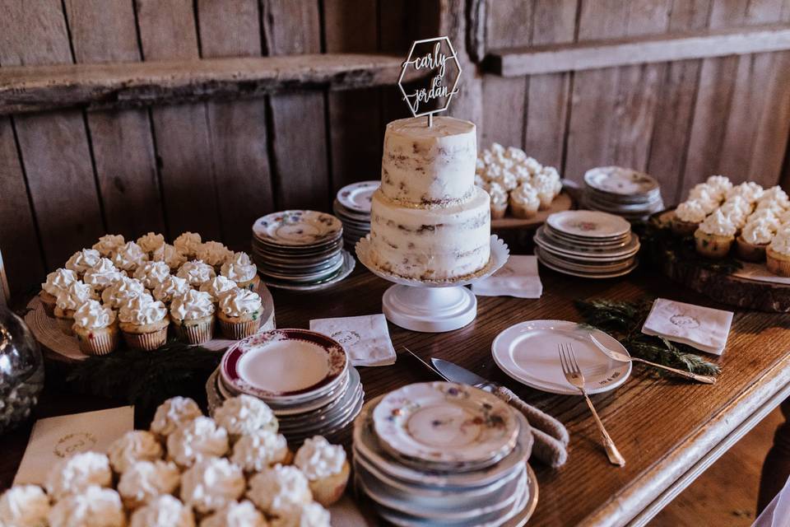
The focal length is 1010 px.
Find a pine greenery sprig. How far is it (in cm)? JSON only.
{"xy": [638, 341], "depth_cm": 146.0}
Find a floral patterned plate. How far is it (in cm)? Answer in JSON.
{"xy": [445, 425], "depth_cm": 115.3}
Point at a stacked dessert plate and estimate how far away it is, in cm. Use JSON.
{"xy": [294, 382], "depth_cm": 125.5}
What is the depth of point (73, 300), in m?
1.338
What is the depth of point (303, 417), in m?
1.224
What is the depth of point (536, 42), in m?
1.992
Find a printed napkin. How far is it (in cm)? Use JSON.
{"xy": [71, 439], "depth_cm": 123.8}
